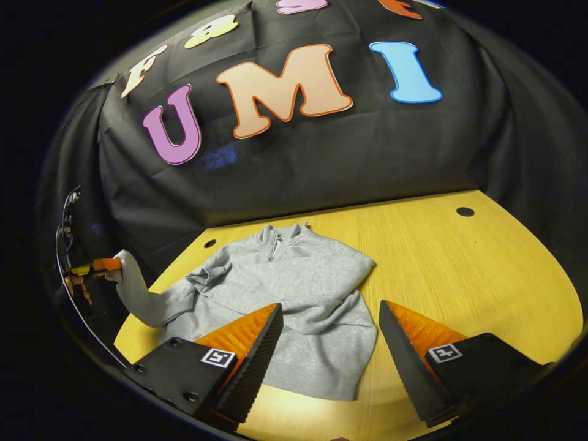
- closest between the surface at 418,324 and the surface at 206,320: surface at 418,324
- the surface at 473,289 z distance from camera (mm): 191
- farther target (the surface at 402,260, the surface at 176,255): surface at 176,255
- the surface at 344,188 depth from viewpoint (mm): 600
